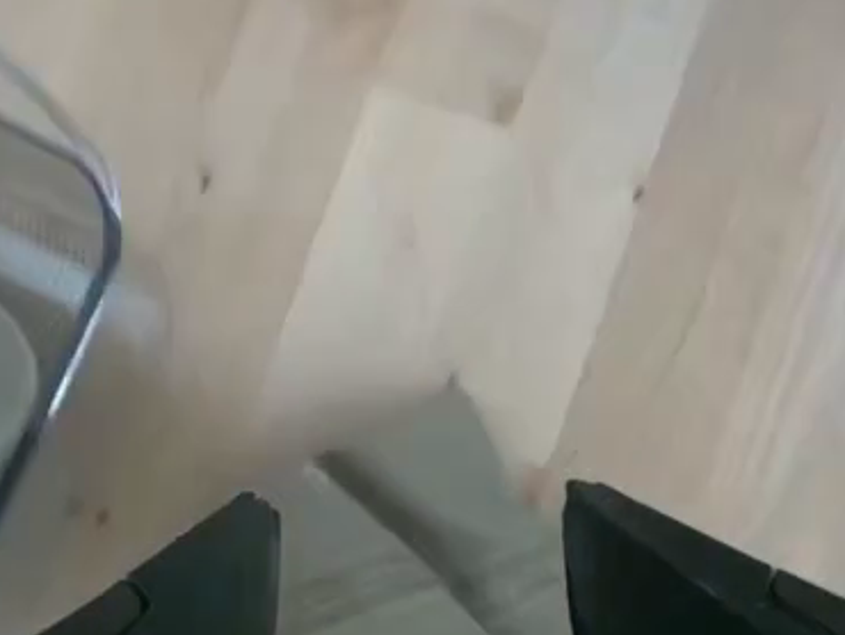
In a straight line, how far is the beige cloth seen at [407, 563] from the fingertips? (in centimetres) Roughly is fine. Spell it out. -> Eight centimetres.
